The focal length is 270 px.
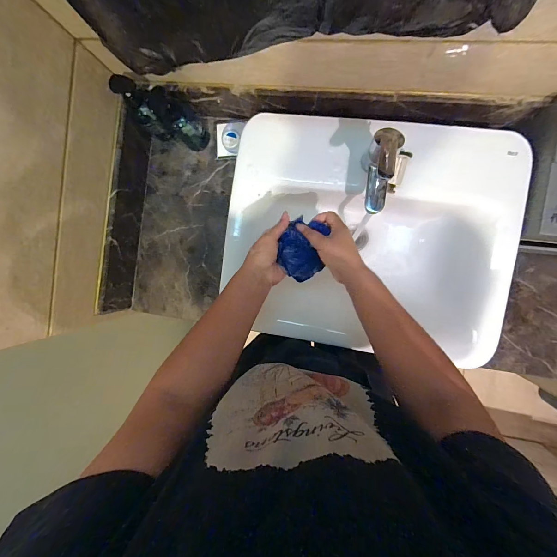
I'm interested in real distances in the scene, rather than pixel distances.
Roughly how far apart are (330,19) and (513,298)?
0.616 metres

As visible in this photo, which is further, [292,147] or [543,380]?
[543,380]

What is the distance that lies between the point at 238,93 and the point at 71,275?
491 millimetres

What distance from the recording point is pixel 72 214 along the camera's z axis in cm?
51.9

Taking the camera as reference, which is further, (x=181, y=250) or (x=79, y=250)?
(x=181, y=250)

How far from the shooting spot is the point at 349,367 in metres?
0.466

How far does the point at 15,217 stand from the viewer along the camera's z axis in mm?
422

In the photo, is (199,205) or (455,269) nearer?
(455,269)

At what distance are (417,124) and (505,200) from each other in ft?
0.735

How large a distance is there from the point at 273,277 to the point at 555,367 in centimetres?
62.7

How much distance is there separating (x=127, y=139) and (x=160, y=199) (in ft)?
0.460

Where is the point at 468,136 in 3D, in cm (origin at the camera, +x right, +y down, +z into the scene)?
(35.2, -26.4, 50.8)

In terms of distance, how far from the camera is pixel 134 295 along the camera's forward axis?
703 millimetres

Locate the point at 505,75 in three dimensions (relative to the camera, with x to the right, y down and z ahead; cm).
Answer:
(35.7, -32.0, 43.1)

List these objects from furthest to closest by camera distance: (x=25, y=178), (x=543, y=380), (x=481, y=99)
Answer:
(x=543, y=380) → (x=481, y=99) → (x=25, y=178)

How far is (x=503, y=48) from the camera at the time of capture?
389 mm

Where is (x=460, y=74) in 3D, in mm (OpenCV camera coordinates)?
(295, -331, 444)

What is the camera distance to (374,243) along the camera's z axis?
2.085 ft

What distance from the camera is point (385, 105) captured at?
52.6cm

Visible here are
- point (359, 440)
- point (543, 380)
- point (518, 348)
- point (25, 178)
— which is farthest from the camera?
point (543, 380)

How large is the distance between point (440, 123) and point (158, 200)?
641 millimetres

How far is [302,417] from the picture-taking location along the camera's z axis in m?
0.254

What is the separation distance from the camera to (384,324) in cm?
37.3
